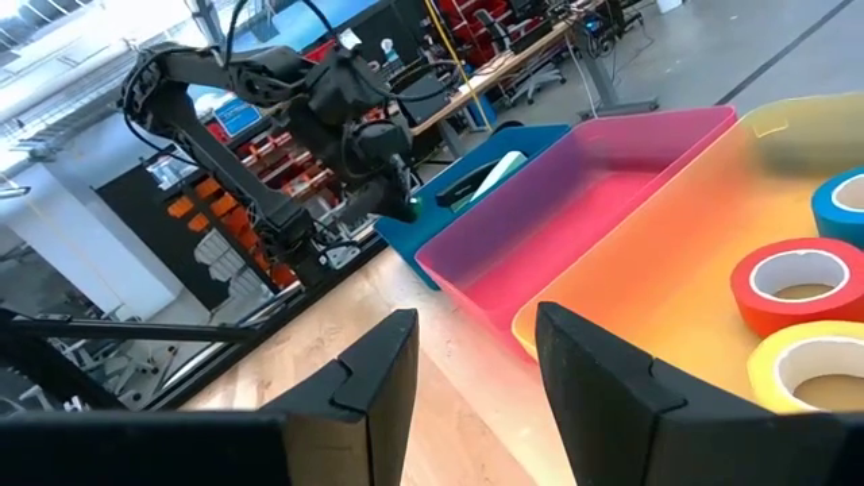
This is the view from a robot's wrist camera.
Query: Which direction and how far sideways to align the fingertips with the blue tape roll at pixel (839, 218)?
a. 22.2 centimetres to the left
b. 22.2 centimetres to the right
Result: b
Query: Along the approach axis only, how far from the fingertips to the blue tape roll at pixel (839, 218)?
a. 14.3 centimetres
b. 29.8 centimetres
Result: a
